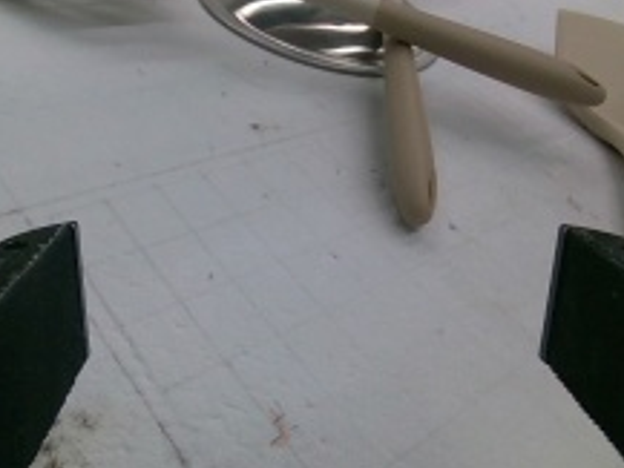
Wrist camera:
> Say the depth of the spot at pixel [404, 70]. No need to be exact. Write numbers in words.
eleven inches
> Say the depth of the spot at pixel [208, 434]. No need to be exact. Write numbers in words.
six inches
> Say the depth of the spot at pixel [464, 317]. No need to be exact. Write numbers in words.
eight inches
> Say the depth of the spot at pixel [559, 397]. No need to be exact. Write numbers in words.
eight inches
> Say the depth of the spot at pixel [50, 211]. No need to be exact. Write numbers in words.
eight inches
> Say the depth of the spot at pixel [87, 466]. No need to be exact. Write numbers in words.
five inches
